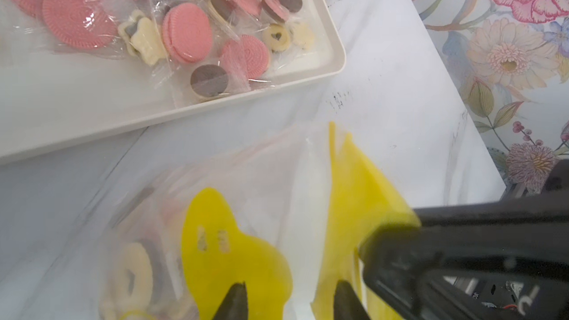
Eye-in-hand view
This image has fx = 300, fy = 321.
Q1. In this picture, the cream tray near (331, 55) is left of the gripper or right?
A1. Right

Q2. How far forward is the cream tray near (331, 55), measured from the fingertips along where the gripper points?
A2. 29.0 cm

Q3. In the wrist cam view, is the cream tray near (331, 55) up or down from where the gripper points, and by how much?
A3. 0.2 cm up

